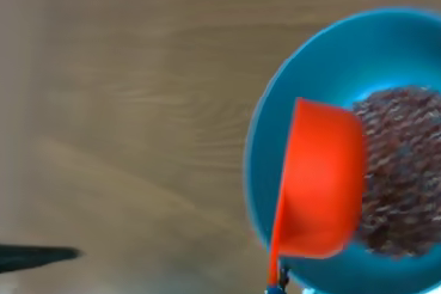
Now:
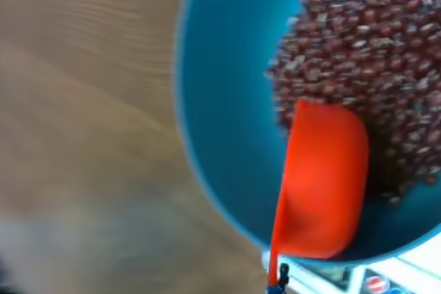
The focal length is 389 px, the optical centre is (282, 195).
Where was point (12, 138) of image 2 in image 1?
[45, 222]
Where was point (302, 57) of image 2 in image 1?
hidden
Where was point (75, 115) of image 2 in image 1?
[115, 200]
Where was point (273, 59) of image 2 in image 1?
hidden
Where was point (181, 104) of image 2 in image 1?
[247, 186]
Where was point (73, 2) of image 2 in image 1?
[124, 108]
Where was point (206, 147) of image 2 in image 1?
[265, 219]
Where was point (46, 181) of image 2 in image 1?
[76, 261]
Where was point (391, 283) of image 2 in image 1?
out of view
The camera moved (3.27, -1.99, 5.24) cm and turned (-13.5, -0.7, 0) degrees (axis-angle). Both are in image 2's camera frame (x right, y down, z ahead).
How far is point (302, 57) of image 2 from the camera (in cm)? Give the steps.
In image 1: hidden, so can't triangulate
Depth by eye: about 21.6 cm
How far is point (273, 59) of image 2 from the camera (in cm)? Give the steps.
In image 1: hidden, so can't triangulate
Depth by eye: about 23.1 cm
